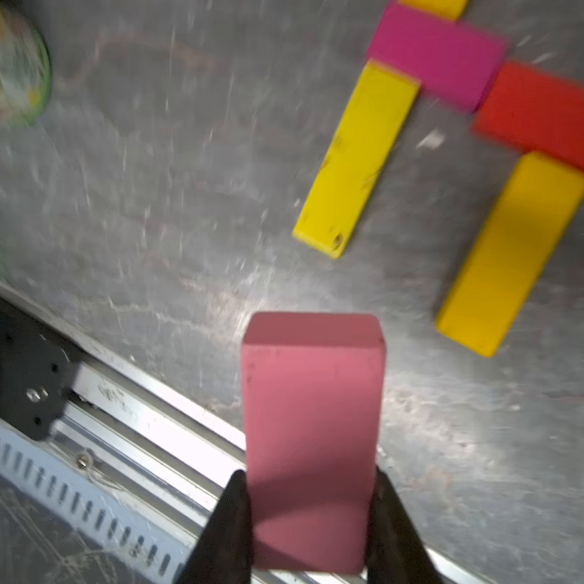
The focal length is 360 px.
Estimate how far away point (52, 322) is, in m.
0.25
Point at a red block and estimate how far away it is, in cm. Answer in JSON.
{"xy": [541, 113], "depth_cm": 17.0}
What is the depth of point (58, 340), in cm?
24.7
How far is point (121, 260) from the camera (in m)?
0.24
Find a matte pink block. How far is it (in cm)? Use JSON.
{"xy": [310, 356], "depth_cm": 7.2}
